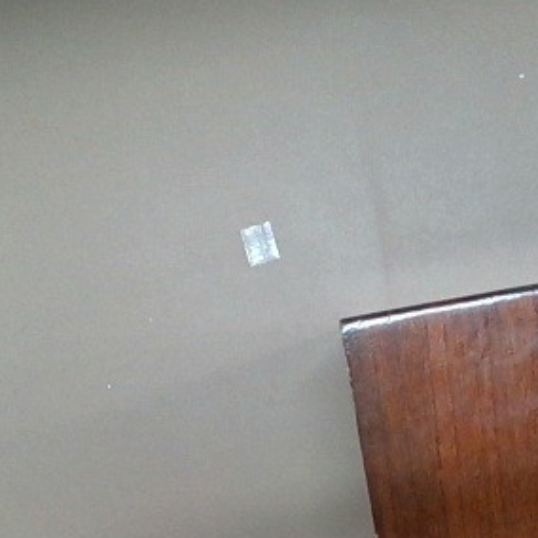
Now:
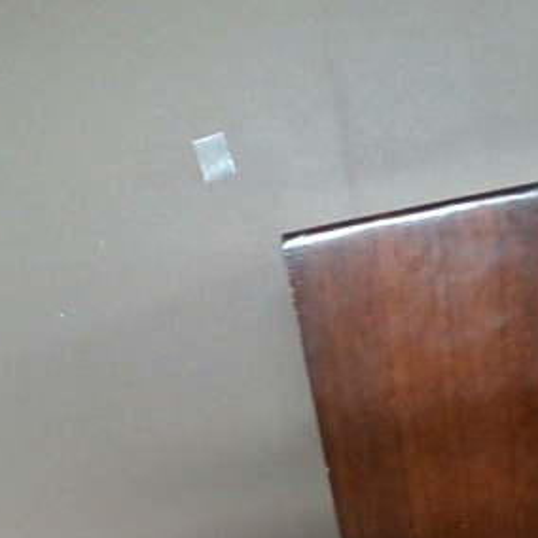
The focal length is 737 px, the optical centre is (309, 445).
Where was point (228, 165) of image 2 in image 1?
[272, 252]
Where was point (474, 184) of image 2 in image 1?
[501, 273]
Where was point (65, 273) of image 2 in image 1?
[115, 347]
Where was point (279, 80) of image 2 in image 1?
[322, 176]
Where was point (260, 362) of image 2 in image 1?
[297, 434]
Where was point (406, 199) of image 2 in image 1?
[437, 285]
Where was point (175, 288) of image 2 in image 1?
[218, 363]
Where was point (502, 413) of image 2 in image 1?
out of view
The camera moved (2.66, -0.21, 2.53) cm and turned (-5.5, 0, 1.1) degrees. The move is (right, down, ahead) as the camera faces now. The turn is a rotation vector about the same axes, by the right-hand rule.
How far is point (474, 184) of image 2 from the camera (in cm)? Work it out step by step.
Same point in image 1: (501, 273)
Lens distortion: small
Corrected for the turn = (501, 273) rotated by (5.5, 0, -1.1) degrees = (502, 193)
Shift in x = 502 - 474 = 28 px
Pixels from centre = 502 - 309 = 193 px
Depth = (focal length · move right - pixels from centre · move ahead) / shift = (737 · 2.66 - 193 · 2.53) / 28 = (1960.42 - 488.29) / 28 = 1472.13 / 28 = 52.6 cm
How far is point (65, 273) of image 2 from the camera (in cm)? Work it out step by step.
Same point in image 1: (115, 347)
Lens distortion: small
Corrected for the turn = (115, 347) rotated by (5.5, 0, -1.1) degrees = (109, 278)
Shift in x = 109 - 65 = 44 px
Pixels from centre = 109 - 309 = -200 px
Depth = (focal length · move right - pixels from centre · move ahead) / shift = (737 · 2.66 - (-200) · 2.53) / 44 = (1960.42 - (-506)) / 44 = 2466.42 / 44 = 56.1 cm
